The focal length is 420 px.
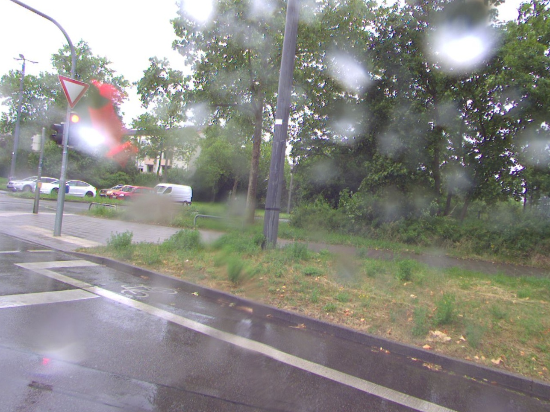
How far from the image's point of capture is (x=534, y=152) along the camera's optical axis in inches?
696

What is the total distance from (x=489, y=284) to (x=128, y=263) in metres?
6.90

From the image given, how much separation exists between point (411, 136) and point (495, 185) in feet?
11.7

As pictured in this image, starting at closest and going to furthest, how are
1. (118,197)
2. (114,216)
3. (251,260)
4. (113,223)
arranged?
(251,260), (113,223), (114,216), (118,197)

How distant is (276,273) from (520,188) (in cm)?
1077

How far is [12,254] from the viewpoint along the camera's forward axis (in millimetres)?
8143

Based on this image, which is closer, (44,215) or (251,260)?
(251,260)

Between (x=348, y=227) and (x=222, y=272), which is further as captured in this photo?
(x=348, y=227)

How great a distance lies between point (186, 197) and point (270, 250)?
40341 millimetres

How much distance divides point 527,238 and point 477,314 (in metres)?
8.69

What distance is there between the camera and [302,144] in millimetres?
33362

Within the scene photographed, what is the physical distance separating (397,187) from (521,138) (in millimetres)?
5053

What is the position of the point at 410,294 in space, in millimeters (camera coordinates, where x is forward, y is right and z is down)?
(6950, 2271, 1419)

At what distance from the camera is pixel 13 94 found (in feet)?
128

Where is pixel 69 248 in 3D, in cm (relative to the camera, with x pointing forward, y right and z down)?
(976, -465, 93)

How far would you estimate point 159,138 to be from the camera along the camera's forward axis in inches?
1996

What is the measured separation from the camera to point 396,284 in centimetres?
748

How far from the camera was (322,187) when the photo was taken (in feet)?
101

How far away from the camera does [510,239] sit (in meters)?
13.4

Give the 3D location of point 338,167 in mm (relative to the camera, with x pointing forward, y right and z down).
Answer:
(31357, 4779, -2748)

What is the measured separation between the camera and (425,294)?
6924 mm

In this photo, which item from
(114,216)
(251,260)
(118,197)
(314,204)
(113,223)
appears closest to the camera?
(251,260)

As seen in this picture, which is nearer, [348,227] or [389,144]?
[348,227]
